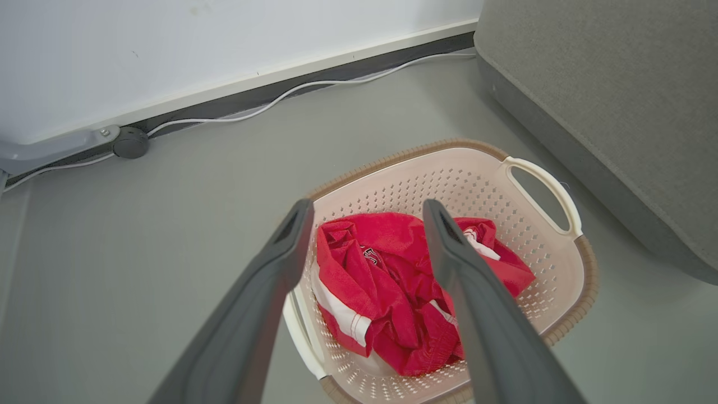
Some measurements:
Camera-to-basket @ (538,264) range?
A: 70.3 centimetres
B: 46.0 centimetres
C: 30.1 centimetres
C

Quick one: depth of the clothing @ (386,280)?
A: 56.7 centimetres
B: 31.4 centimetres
B

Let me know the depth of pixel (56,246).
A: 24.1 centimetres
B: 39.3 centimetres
B

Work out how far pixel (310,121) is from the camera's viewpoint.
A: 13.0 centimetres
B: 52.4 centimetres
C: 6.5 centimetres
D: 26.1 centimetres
B

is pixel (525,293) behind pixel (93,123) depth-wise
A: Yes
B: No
B

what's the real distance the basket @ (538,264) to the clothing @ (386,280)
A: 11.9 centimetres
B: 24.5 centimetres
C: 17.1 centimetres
C

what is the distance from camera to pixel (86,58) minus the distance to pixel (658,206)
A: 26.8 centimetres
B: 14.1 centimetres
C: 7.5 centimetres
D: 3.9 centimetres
C

